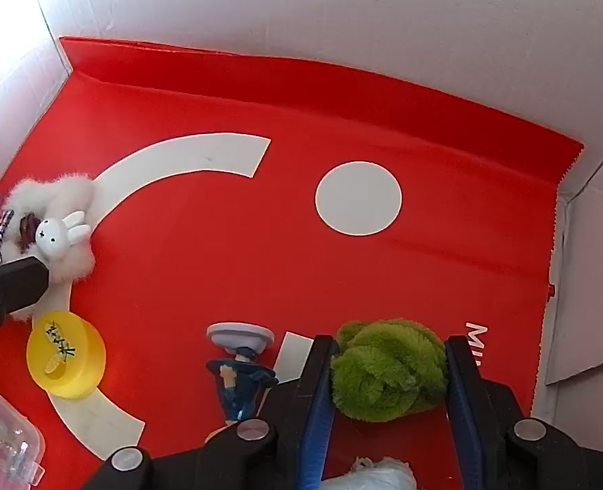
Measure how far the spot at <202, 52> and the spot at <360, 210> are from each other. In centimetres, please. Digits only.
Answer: 9.6
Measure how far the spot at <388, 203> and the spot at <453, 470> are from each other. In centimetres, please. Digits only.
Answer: 9.6
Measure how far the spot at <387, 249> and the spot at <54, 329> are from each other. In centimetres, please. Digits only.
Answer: 12.2
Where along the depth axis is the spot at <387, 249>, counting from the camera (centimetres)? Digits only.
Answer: 14.6
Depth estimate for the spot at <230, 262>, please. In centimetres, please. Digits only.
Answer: 14.9
